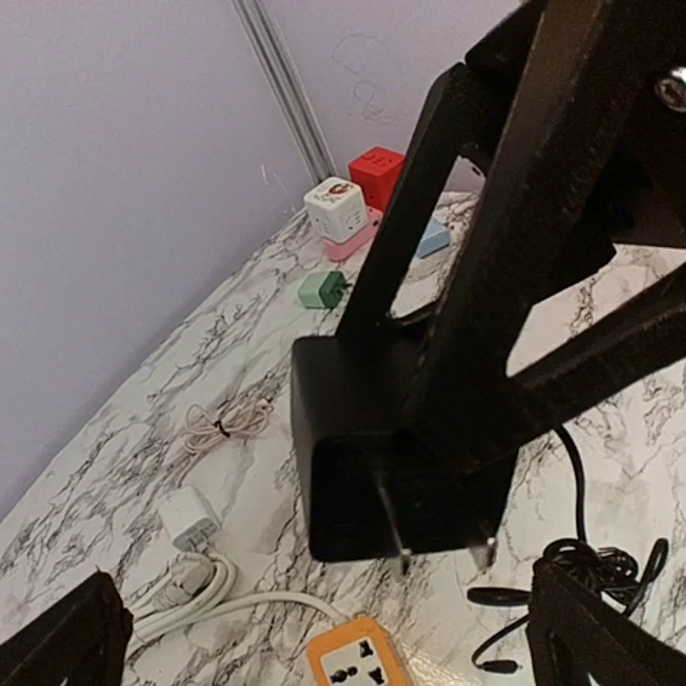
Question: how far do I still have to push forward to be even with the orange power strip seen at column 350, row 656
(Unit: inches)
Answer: ~3.4 inches

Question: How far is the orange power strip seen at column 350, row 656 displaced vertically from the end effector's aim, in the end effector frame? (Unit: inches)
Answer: down 7.0 inches

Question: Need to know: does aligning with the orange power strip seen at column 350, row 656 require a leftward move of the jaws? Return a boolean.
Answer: false

